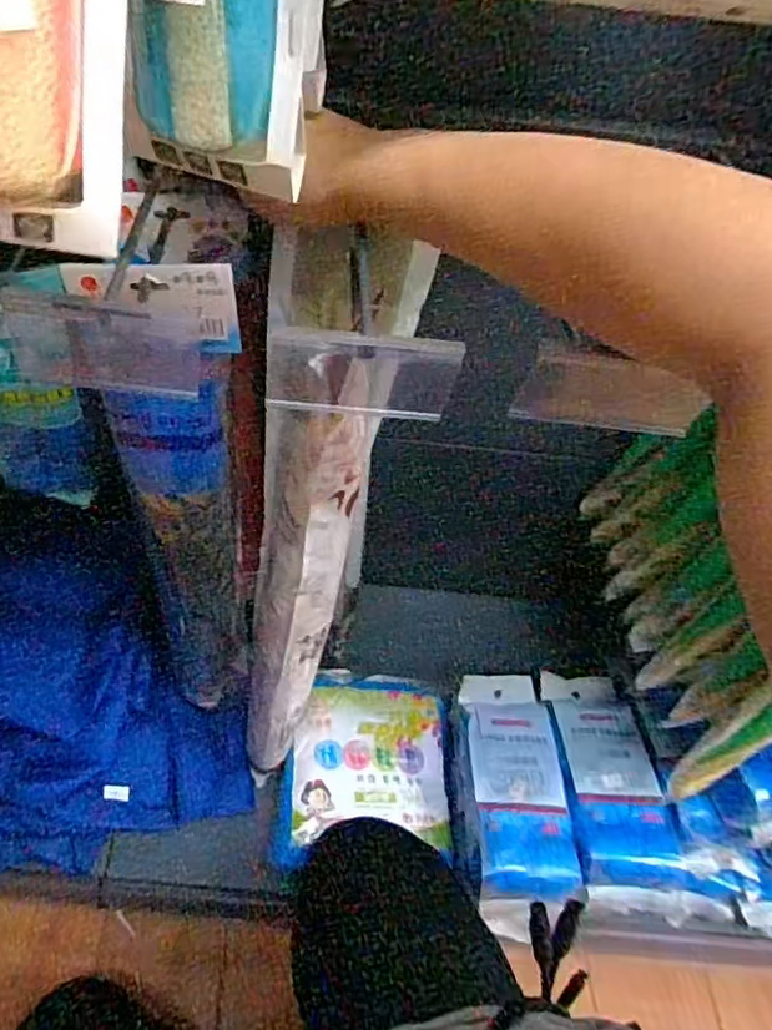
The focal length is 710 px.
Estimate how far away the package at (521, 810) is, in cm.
72.0
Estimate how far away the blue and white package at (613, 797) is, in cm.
73.6
